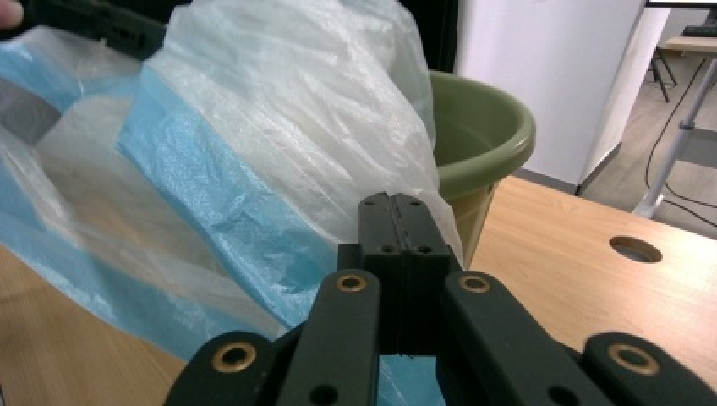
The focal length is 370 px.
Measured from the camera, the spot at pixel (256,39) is 0.136 m away.
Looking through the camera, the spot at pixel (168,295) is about 0.127 m away.
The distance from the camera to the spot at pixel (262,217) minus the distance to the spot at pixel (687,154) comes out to -1.394 m.
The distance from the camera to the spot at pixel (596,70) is 1.509 m.
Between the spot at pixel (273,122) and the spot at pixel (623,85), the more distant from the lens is the spot at pixel (623,85).
